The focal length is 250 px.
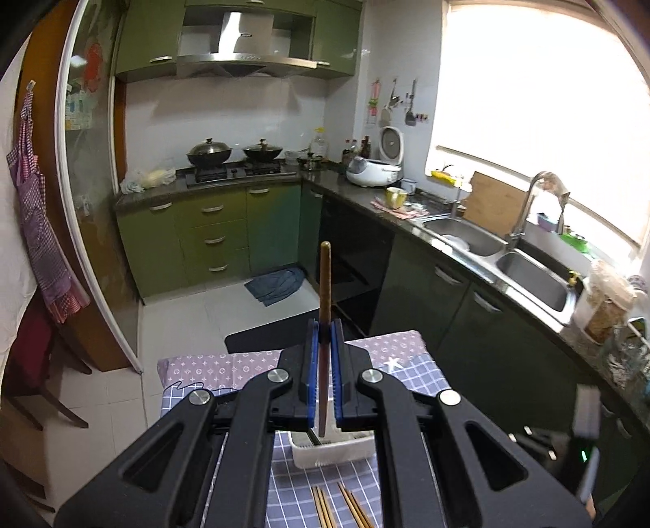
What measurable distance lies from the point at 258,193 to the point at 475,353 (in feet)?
4.91

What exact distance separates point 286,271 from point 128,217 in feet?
4.19

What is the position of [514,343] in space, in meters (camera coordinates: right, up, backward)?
(0.634, -0.256, -0.615)

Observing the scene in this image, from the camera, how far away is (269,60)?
3.823 ft

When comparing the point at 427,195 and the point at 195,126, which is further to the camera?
the point at 195,126

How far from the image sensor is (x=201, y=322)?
1.48 metres

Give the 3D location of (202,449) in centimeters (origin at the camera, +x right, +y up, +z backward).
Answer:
(-3.5, -5.3, -5.1)

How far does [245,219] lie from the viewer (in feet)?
5.26

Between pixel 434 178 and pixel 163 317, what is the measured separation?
200.0 cm

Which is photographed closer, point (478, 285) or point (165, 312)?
point (478, 285)

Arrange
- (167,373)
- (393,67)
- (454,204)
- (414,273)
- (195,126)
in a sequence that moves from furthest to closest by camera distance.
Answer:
(195,126) > (393,67) > (454,204) > (414,273) > (167,373)

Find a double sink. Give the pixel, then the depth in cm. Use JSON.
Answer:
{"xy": [499, 252], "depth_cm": 89.2}

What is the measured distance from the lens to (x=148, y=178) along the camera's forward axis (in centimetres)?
128.9

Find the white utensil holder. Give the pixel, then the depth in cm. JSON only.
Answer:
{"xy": [332, 451], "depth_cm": 24.0}

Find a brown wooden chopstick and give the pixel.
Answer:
(325, 284)

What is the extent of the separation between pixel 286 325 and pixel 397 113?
1624 millimetres

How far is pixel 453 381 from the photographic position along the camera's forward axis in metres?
0.88

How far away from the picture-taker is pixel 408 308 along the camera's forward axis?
3.489ft

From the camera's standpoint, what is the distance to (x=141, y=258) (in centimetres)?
132.3

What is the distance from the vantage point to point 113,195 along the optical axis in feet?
3.68
